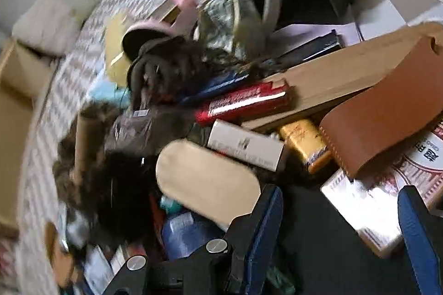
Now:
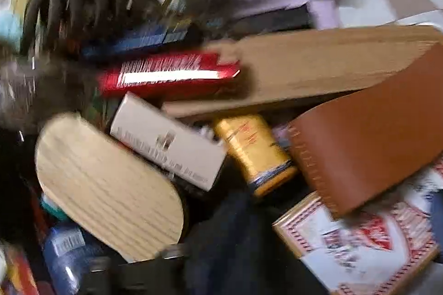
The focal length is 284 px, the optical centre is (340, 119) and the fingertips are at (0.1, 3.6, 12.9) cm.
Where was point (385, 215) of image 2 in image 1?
[395, 172]
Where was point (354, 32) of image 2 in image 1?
[367, 44]
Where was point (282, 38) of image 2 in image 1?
[314, 62]
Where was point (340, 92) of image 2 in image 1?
[356, 91]
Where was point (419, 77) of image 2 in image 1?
[412, 67]
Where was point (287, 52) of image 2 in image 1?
[318, 71]
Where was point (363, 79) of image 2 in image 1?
[373, 78]
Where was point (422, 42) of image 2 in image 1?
[415, 38]
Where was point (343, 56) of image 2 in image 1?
[358, 64]
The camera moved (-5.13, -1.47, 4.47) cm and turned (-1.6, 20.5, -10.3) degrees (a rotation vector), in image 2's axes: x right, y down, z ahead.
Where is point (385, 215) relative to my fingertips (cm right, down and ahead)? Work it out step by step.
In image 1: (395, 172)
Lens distortion: small
Without the rotation = (395, 172) rotated by (1.6, -20.5, 10.3) degrees = (283, 164)
Disparity in x = 283 − 385 = -102 px
Pixels from centre = 283 − 340 = -57 px
Depth = (focal length × move right − pixels from centre × move ahead) / disparity = (284 × (-5.13) − (-57) × 4.47) / (-102) = (-1456.92 − (-254.79)) / (-102) = -1202.13 / (-102) = 11.8 cm
Right of the camera ≈ 1.9 cm
Down from the camera ≈ 4.2 cm
From the fingertips = (right, down, depth) − fingertips = (1.9, 4.2, 11.8) − (0.1, 3.6, 12.9) = (1.8, 0.6, -1.1) cm
Would closing now pinch that exact spot? yes
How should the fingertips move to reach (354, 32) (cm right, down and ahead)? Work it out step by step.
In image 1: (367, 44)
Lens distortion: small
Without the rotation = (367, 44) rotated by (1.6, -20.5, 10.3) degrees = (278, 31)
Disparity in x = 278 − 354 = -76 px
Pixels from centre = 278 − 340 = -62 px
Depth = (focal length × move right − pixels from centre × move ahead) / disparity = (284 × (-5.13) − (-62) × 4.47) / (-76) = (-1456.92 − (-277.14)) / (-76) = -1179.78 / (-76) = 15.5 cm
Right of the camera ≈ 0.8 cm
Down from the camera ≈ -5.0 cm
From the fingertips = (right, down, depth) − fingertips = (0.8, -5.0, 15.5) − (0.1, 3.6, 12.9) = (0.7, -8.6, 2.6) cm
Would closing now pinch that exact spot? no
